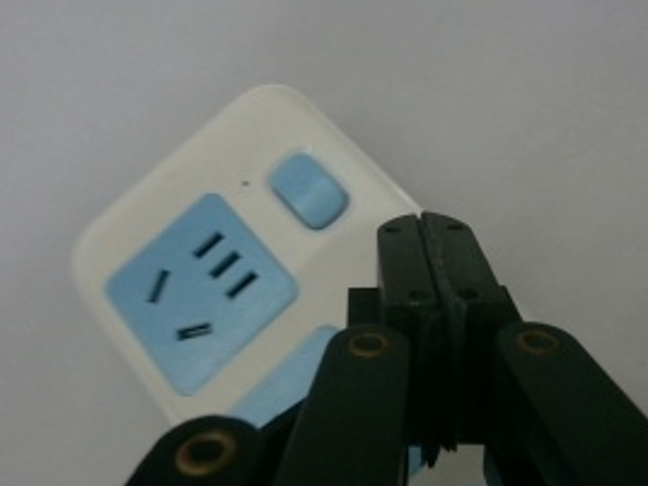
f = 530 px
Which side, right or left, should the arm veer to deliberately nudge the white power strip?
left

If this photo were mirrored left to right, would the white power strip end up on the right half?
yes

